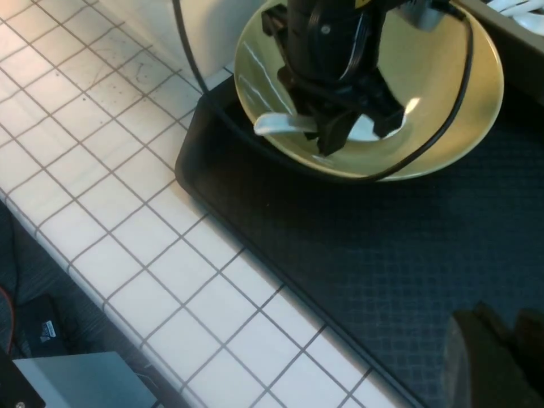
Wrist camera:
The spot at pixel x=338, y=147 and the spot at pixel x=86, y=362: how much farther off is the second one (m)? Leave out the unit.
0.475

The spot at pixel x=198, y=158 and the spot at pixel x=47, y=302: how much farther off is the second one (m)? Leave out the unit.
0.740

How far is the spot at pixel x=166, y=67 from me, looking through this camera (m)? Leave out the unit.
0.558

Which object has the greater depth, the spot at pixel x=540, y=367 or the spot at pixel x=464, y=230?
spot at pixel x=464, y=230

